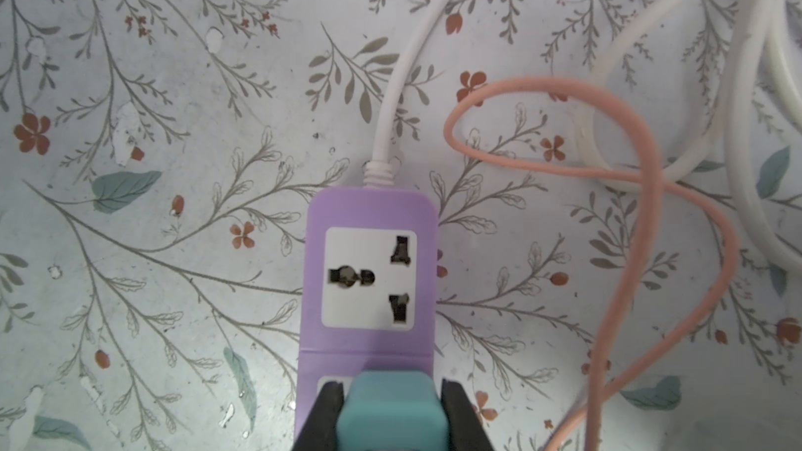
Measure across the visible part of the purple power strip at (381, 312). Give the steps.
Actual span ≈ 4.6 cm
Edges: (302, 309), (433, 315)
Span in the image = √((433 - 302)² + (315 - 309)²) = 131 px
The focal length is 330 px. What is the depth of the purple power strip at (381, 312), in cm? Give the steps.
Depth = focal length × actual span / span in the image = 330 × 4.6 / 131 = 11.6 cm
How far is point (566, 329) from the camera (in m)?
0.150
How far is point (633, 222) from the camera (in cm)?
15.4
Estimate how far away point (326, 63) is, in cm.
15.9
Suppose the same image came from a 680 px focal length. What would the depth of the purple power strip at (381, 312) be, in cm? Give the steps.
Depth = focal length × actual span / span in the image = 680 × 4.6 / 131 = 23.9 cm
